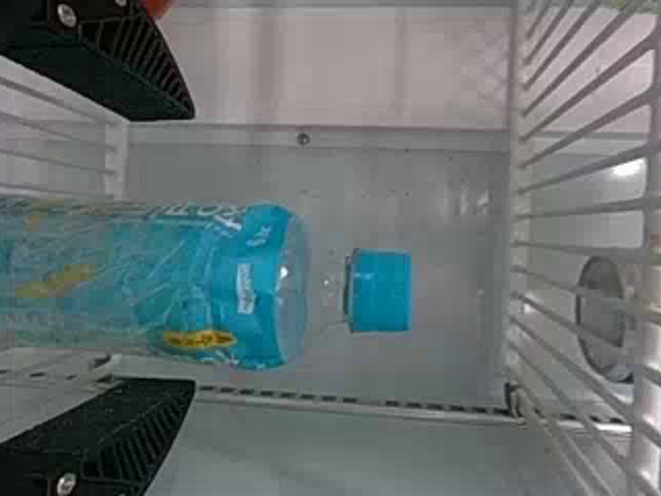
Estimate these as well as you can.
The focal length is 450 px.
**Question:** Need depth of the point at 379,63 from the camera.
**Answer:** 311 mm.

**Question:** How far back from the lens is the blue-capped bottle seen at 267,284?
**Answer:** 147 mm.

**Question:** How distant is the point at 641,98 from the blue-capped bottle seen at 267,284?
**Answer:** 135 mm.

